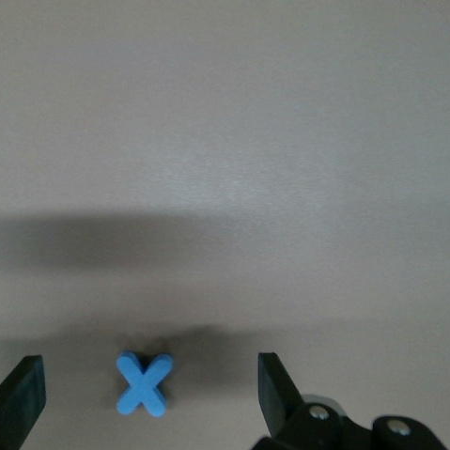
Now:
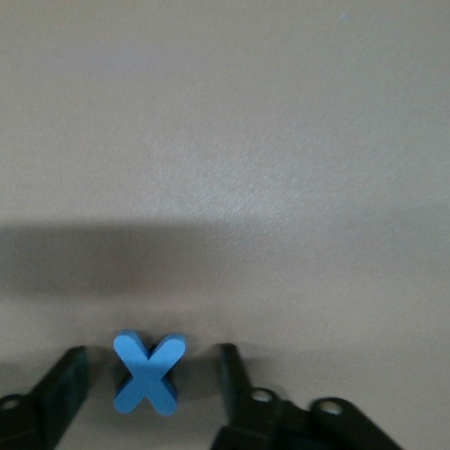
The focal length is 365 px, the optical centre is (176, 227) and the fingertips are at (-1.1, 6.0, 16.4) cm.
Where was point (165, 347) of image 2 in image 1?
[156, 365]
